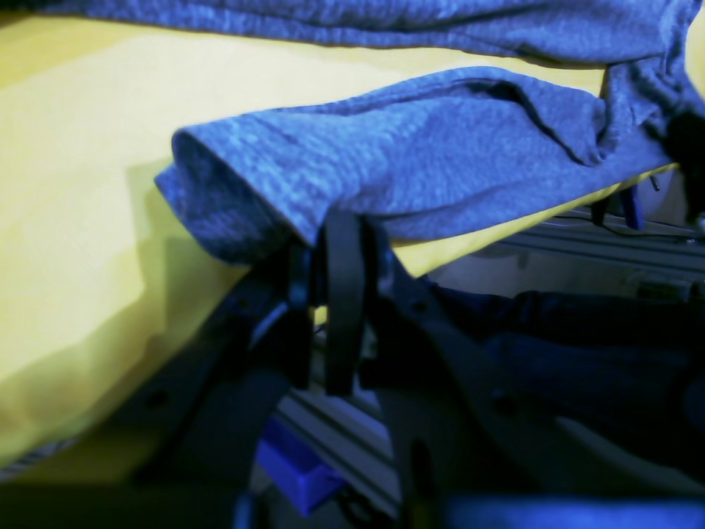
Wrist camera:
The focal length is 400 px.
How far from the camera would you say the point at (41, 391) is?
10.8 cm
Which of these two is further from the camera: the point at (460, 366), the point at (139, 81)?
the point at (139, 81)
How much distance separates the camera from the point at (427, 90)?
18.4 cm
